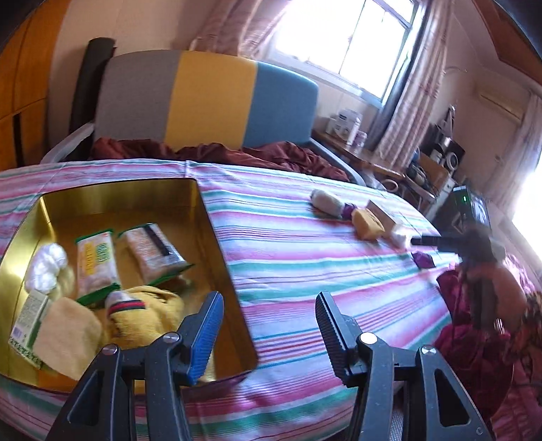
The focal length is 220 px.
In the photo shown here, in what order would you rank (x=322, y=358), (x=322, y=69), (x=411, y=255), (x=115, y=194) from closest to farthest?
(x=322, y=358), (x=115, y=194), (x=411, y=255), (x=322, y=69)

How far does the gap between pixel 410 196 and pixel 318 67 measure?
4.839ft

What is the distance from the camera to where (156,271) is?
0.19 meters

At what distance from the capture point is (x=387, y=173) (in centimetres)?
115.7

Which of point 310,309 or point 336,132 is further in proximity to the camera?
point 336,132

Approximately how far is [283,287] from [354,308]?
102mm

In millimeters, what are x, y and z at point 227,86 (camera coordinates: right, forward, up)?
(-193, 843, 617)

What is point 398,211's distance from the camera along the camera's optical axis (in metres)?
0.66

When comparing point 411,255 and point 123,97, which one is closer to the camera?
point 411,255

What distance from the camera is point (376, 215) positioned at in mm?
484

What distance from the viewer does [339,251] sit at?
35.5 cm

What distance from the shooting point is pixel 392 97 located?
4.534 feet

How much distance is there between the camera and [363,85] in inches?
54.62

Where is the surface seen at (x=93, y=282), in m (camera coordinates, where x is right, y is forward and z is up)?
(-0.174, 0.152, -0.057)

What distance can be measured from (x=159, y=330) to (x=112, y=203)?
0.23 metres

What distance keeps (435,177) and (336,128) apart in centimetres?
131.5

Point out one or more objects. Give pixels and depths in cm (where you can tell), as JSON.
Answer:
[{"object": "gold tin", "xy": [217, 239], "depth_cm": 21.0}, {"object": "purple wrapper", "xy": [424, 260], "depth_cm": 38.3}, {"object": "pale roll", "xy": [325, 201], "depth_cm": 44.6}, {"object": "chair", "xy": [210, 97], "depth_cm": 83.7}, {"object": "small printed box", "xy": [26, 323]}, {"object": "yellow cloth", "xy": [146, 320], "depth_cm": 12.1}]

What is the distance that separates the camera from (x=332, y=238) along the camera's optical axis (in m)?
0.39
